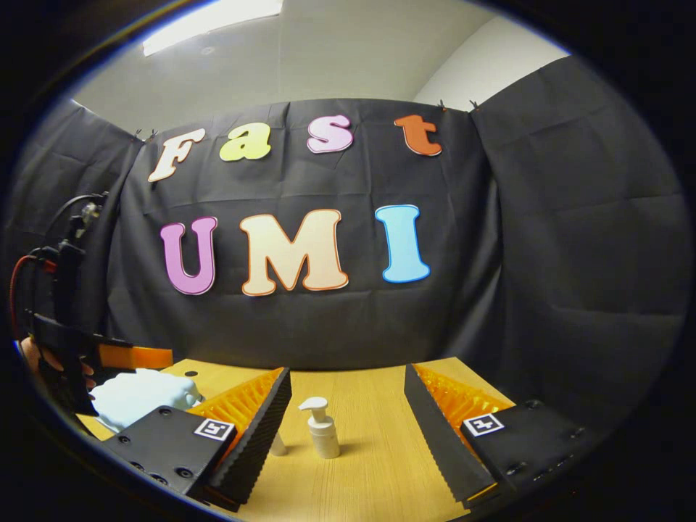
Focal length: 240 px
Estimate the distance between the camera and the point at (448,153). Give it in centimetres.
85 cm
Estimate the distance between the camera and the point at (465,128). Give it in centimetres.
85 cm
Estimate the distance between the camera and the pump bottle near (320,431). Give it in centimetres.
28 cm
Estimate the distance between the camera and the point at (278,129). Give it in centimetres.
83 cm
